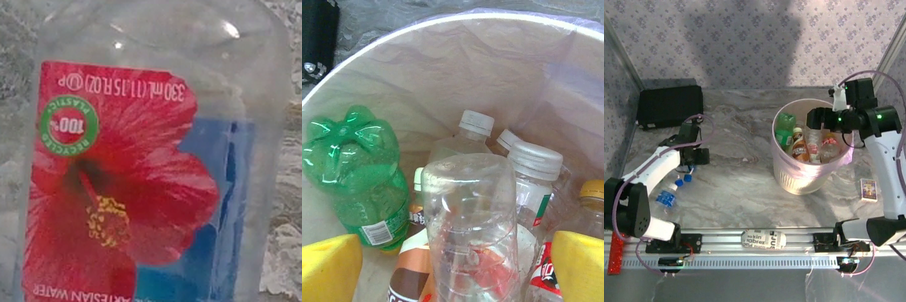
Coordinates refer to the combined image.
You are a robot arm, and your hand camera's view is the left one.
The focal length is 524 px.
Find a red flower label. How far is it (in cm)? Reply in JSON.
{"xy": [81, 238], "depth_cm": 10.7}
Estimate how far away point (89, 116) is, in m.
0.105
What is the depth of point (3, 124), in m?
0.161
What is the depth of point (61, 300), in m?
0.108
